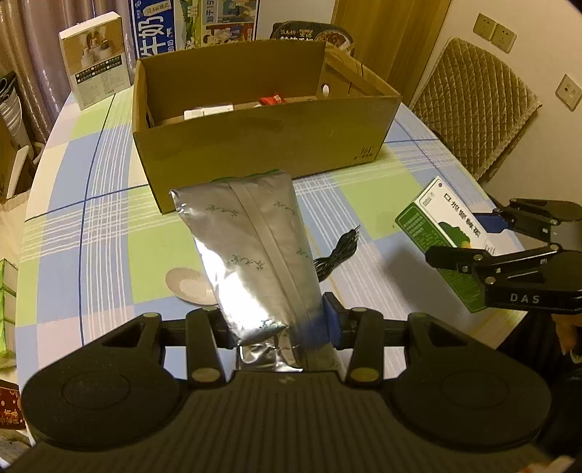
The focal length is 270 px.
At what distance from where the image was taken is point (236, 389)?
55 mm

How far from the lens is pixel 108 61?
39.5 centimetres

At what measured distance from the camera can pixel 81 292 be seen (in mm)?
241

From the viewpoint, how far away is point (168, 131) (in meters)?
0.218

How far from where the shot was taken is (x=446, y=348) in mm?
63

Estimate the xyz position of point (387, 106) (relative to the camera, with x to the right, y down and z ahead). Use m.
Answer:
(0.125, -0.156, 0.294)

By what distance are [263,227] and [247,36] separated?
57.0cm

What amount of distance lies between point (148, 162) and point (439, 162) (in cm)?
48.4

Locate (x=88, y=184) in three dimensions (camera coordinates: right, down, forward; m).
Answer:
(-0.298, -0.072, 0.325)

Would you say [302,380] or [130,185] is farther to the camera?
[130,185]

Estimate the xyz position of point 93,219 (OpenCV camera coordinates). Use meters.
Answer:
(-0.258, -0.017, 0.295)

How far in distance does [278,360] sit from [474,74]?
0.982 m

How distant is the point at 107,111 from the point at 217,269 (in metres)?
0.530

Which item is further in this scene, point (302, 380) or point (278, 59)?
point (278, 59)

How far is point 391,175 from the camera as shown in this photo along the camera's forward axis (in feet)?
1.325

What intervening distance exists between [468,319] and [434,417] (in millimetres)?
319

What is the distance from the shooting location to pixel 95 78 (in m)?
0.405

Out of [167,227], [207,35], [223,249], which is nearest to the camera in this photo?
[223,249]

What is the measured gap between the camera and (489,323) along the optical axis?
0.275m

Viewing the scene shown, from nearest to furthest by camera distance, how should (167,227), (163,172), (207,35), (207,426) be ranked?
(207,426) < (163,172) < (167,227) < (207,35)

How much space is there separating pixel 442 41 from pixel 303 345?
1139 mm

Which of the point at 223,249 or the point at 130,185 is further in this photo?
the point at 130,185

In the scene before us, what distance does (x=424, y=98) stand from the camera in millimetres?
864
